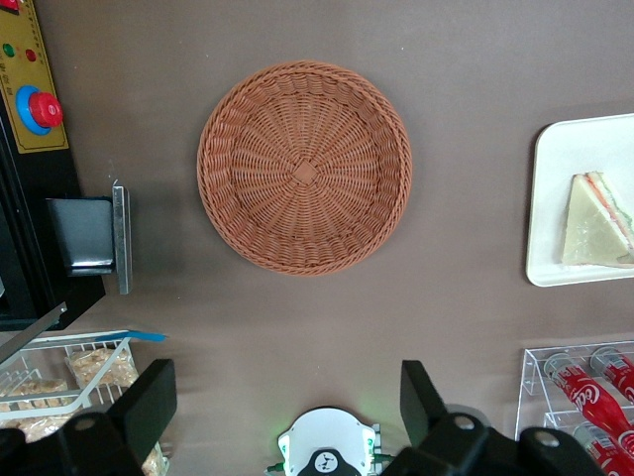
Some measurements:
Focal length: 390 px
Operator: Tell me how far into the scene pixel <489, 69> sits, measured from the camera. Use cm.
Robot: I'd say 53.4 cm.
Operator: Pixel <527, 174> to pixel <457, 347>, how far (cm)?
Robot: Close to 32.0 cm.
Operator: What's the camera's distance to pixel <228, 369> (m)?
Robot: I'd estimate 0.700 m.
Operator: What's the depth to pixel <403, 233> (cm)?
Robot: 61.4 cm or so.
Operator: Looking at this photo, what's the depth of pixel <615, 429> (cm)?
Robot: It's about 55.1 cm away.
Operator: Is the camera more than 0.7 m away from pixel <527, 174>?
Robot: no
